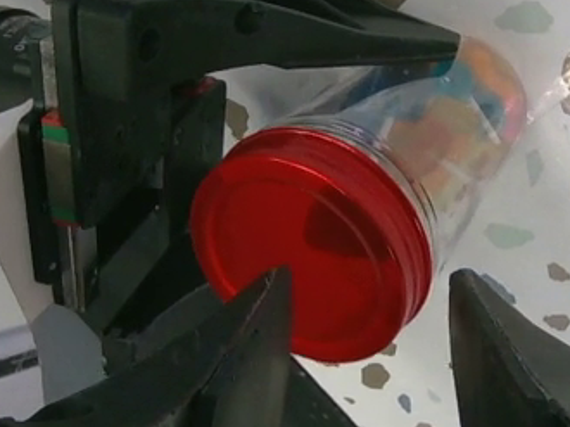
How far to go forward till I'm level with the red lid located at (x=297, y=197) in m? A rough figure will do. Number only. 0.02
Relative to the hand, does the red lid located at (x=297, y=197) fall on the left or right? left
